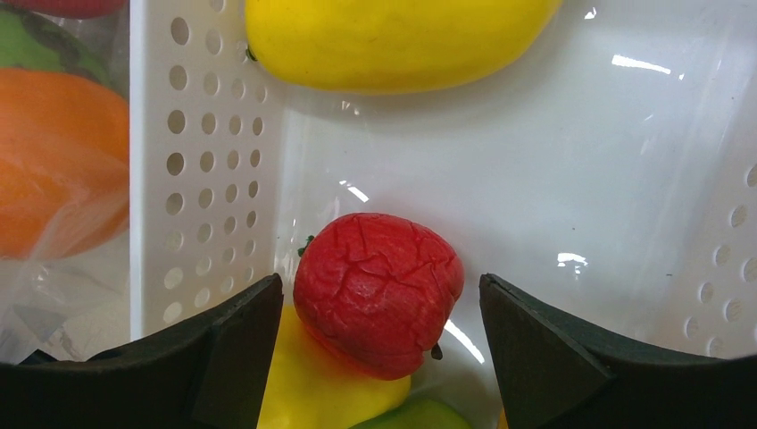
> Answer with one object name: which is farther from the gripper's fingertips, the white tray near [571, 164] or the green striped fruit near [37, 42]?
The green striped fruit.
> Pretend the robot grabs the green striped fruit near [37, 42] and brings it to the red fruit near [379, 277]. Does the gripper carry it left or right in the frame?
Right.
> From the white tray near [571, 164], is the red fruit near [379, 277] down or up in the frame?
Down.
